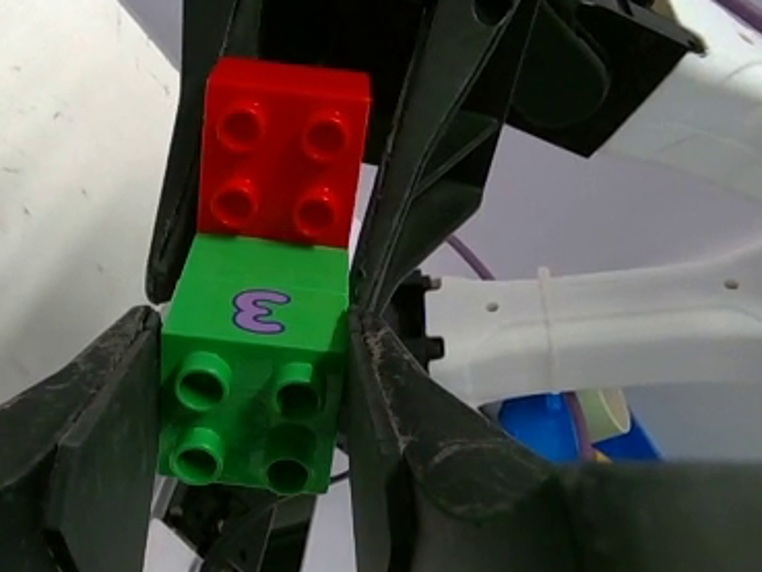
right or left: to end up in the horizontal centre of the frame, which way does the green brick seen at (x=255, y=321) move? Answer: right
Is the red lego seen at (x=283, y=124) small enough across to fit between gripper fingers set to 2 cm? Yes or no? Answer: no
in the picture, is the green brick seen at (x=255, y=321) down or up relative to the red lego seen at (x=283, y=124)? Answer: down
